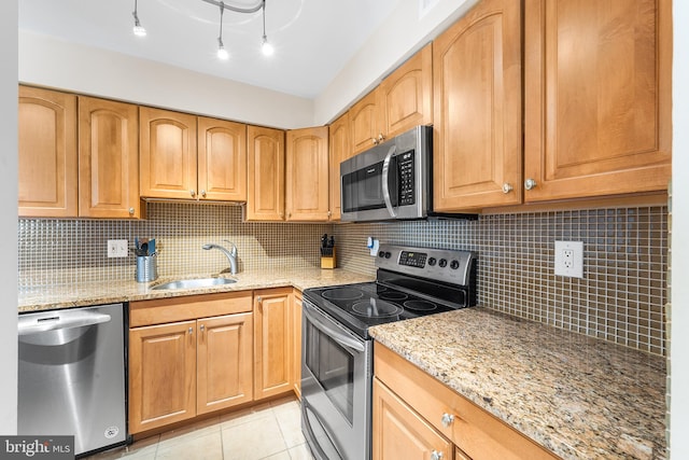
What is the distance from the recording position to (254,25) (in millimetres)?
1544

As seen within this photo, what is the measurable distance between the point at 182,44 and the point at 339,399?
225cm

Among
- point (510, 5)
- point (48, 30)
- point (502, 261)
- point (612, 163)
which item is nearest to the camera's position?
point (612, 163)

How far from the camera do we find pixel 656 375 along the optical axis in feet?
2.37

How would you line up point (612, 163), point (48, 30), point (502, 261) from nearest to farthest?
point (612, 163) < point (502, 261) < point (48, 30)

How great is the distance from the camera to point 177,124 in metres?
1.97

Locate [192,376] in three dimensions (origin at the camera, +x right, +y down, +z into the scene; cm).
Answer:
(-97, 93, 173)

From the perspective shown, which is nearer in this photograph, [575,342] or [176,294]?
[575,342]

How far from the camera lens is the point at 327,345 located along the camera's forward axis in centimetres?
138

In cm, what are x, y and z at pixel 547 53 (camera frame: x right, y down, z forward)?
(61, -53, 82)

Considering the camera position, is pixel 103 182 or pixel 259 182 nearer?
pixel 103 182

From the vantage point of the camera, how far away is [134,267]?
209cm

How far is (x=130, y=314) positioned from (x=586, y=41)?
2.29 metres

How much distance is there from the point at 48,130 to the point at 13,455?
196 centimetres

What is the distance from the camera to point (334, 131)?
7.00ft

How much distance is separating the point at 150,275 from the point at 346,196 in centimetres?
154

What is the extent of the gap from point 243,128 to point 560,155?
210cm

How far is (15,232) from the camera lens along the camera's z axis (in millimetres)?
413

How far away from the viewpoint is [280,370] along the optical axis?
78.4 inches

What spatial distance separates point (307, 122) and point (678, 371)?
252 cm

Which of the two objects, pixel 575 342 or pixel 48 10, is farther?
pixel 48 10

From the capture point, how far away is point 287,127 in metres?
2.35

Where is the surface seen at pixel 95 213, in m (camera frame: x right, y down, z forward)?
(-1.60, -0.10, 1.75)
